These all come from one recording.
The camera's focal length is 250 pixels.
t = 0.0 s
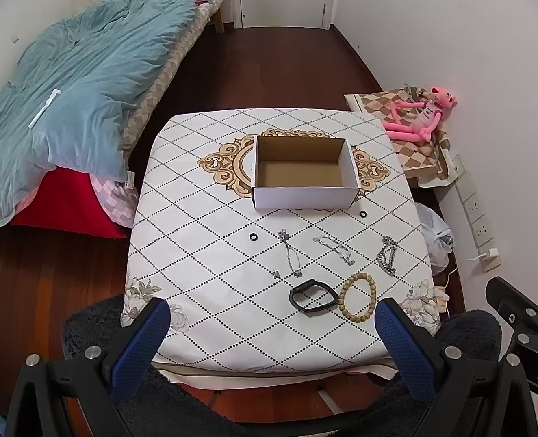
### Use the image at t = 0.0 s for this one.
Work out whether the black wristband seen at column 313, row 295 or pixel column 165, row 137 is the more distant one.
Pixel column 165, row 137.

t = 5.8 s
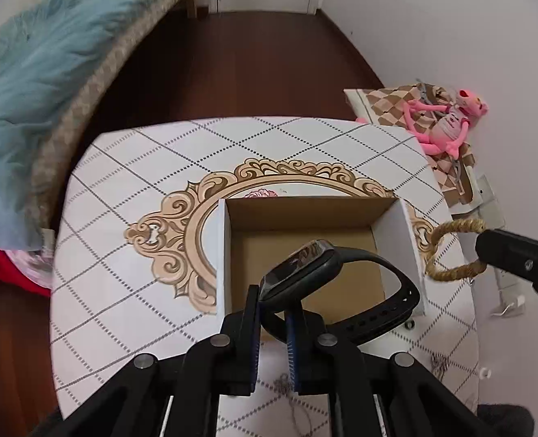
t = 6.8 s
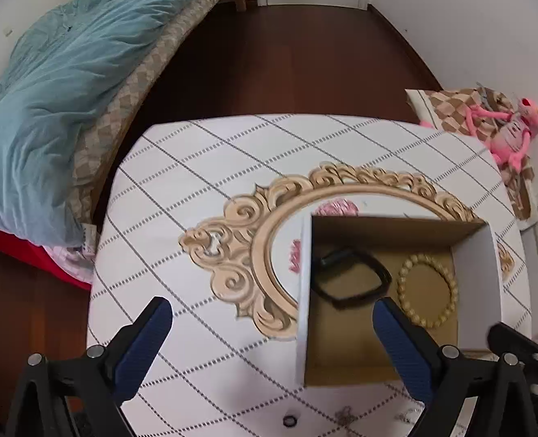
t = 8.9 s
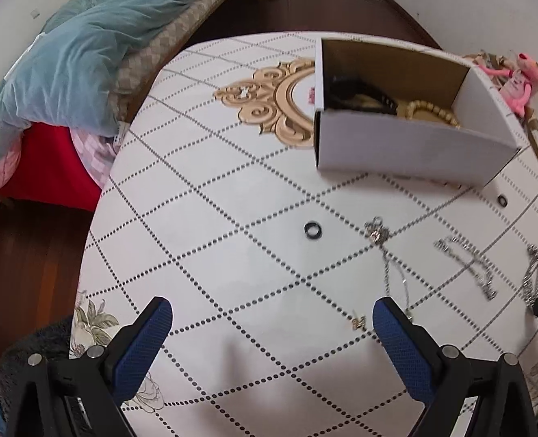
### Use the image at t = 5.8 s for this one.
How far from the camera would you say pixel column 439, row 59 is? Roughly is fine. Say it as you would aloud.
Sixty-two centimetres.

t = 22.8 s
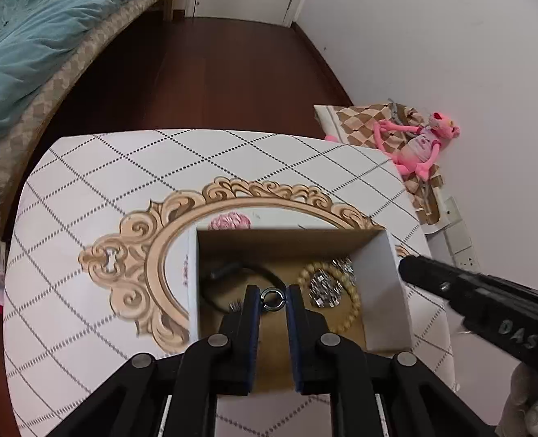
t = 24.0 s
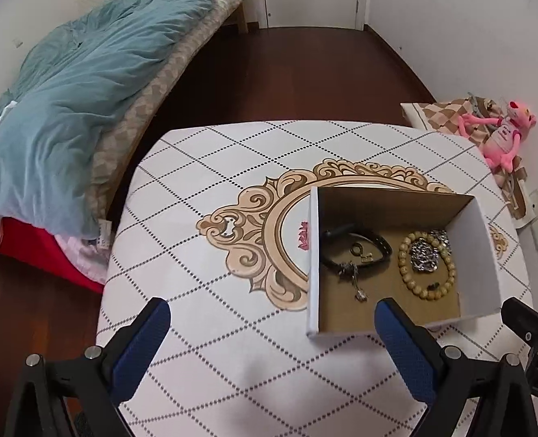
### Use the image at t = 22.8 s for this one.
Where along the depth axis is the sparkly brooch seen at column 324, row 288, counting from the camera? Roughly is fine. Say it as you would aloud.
Twenty-five centimetres.

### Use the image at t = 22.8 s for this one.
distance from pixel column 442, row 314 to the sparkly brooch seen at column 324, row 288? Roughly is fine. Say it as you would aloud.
Twenty centimetres.

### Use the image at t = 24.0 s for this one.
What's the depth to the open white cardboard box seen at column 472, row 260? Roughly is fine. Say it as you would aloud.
Nineteen centimetres.

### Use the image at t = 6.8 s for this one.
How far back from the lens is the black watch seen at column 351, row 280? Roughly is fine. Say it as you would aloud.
Twenty-two centimetres.

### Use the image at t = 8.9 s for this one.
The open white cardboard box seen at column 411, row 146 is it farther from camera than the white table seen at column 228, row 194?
No.

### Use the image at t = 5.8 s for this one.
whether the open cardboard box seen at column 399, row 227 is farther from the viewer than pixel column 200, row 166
No.

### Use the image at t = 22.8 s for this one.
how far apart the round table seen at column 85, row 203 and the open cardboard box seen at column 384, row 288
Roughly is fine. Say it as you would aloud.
Thirty-three centimetres.

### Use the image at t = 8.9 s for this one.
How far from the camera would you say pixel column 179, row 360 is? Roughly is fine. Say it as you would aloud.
Sixteen centimetres.

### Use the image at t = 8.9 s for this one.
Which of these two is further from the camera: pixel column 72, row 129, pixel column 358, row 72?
Pixel column 72, row 129.

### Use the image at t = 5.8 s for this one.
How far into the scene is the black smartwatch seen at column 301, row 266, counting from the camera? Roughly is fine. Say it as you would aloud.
Ten centimetres.

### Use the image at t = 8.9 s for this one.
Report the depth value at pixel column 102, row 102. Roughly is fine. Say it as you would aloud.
Thirty centimetres.

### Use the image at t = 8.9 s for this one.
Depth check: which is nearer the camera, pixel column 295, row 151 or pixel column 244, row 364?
Pixel column 244, row 364.

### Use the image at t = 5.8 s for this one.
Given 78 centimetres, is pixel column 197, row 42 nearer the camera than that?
No.

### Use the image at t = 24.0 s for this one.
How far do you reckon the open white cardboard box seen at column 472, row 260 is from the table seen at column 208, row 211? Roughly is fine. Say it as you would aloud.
Thirty centimetres.

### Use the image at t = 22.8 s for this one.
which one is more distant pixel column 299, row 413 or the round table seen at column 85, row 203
The round table seen at column 85, row 203.

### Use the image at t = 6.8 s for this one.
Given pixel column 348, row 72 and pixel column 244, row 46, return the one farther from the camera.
Pixel column 244, row 46.

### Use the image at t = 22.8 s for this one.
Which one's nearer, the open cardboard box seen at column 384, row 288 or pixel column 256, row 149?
The open cardboard box seen at column 384, row 288.

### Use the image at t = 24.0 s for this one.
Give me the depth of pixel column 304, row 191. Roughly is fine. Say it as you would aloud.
Twenty-nine centimetres.

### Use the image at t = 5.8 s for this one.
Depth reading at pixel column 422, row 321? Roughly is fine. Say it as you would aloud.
Twenty-four centimetres.

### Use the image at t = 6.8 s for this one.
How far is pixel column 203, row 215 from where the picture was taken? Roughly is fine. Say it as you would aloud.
Twenty-six centimetres.

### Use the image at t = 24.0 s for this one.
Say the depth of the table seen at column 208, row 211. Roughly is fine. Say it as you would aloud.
Twenty-nine centimetres.

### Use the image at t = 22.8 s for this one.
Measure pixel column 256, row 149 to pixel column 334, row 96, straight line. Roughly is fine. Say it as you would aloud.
One hundred twenty-two centimetres.

